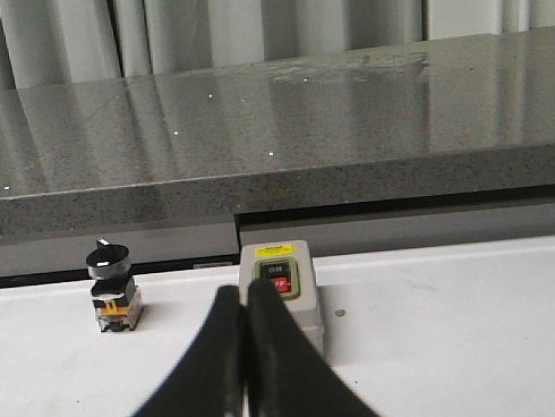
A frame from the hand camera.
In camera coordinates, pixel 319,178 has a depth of 50.8 cm.
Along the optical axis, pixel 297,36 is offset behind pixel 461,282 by 64.1 cm.
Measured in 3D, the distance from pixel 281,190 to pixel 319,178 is 3.7 cm.
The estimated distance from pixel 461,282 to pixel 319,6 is 76.0 cm.
